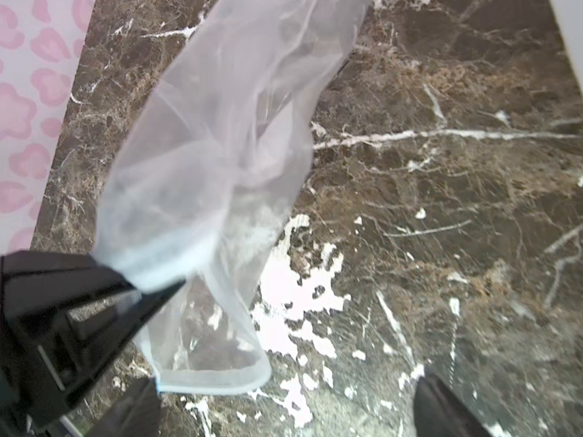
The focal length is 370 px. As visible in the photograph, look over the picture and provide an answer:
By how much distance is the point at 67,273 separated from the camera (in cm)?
17.1

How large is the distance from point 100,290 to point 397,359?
224 mm

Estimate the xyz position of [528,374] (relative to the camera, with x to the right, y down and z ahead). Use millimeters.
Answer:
(157, 95, 254)

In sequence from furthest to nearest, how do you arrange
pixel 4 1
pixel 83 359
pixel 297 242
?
pixel 4 1, pixel 297 242, pixel 83 359

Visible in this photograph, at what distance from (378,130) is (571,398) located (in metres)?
0.218

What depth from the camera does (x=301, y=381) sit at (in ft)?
1.107

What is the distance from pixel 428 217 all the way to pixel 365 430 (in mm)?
166

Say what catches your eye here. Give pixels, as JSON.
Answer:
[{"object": "zip-top bag", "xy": [244, 87]}, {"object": "zipper", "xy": [216, 388]}]

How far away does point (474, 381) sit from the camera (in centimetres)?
26.9

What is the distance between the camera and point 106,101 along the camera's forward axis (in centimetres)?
53.6

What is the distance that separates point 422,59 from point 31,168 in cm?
66.6

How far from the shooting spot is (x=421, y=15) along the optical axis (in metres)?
0.309

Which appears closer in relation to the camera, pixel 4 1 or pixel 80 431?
pixel 80 431

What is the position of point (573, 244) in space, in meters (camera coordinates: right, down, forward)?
(0.185, 0.014, 0.246)

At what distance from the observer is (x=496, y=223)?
26.9 cm

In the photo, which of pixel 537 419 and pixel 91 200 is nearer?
pixel 537 419

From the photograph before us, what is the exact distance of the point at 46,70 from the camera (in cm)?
61.4

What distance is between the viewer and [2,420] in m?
0.135
